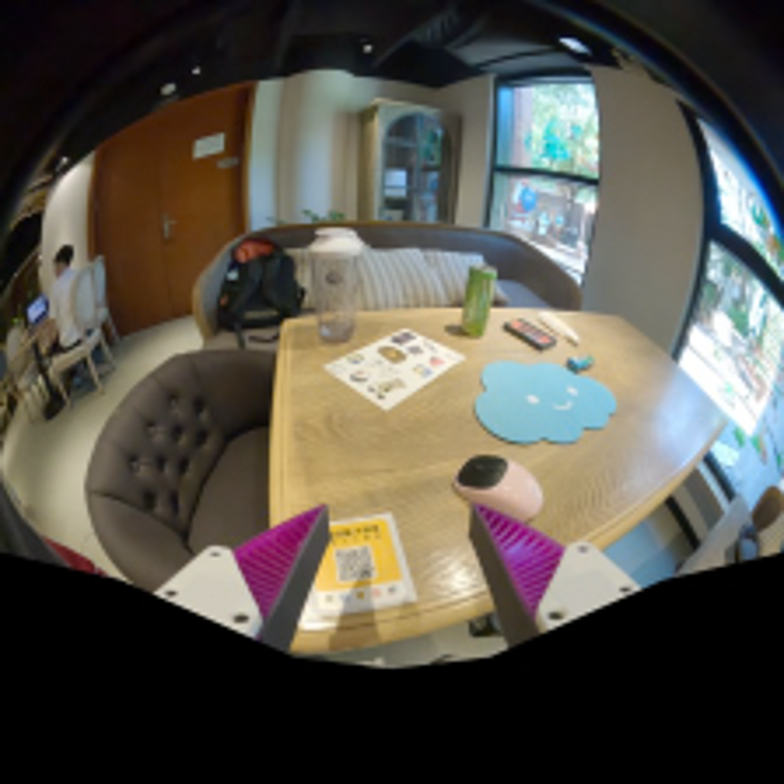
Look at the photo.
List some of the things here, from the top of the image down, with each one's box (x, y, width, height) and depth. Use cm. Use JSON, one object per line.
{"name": "glass door cabinet", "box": [360, 102, 98, 122], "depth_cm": 211.9}
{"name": "clear plastic bottle", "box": [308, 228, 56, 115], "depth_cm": 47.5}
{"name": "black backpack", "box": [217, 238, 87, 112], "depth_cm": 119.1}
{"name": "striped pillow", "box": [424, 248, 84, 56], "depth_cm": 147.4}
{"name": "striped pillow", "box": [360, 248, 88, 64], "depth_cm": 134.5}
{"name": "green drink can", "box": [462, 266, 35, 70], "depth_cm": 57.6}
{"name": "white sticker sheet", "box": [326, 329, 140, 81], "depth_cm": 53.4}
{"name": "brown leather armchair", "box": [88, 350, 188, 242], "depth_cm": 55.5}
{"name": "blue cloud-shaped mat", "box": [476, 360, 140, 84], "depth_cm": 46.1}
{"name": "pink computer mouse", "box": [455, 455, 87, 67], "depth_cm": 31.0}
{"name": "yellow QR code card", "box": [301, 514, 115, 116], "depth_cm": 25.6}

